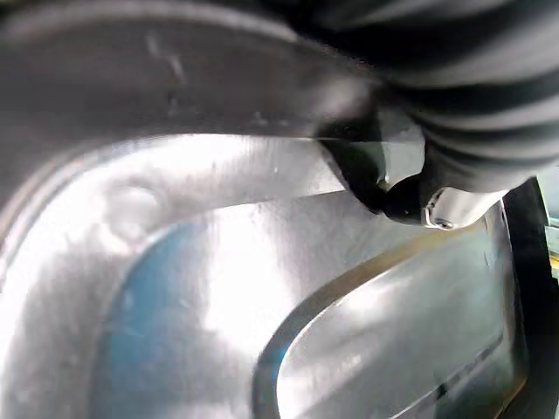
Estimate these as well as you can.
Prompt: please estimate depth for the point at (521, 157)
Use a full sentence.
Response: Seen from the camera, the point at (521, 157) lies at a depth of 6.5 cm.

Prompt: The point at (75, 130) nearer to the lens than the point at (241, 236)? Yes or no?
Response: Yes.

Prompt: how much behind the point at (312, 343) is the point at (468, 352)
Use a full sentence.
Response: From the camera, the point at (468, 352) is more distant than the point at (312, 343) by 5.3 cm.

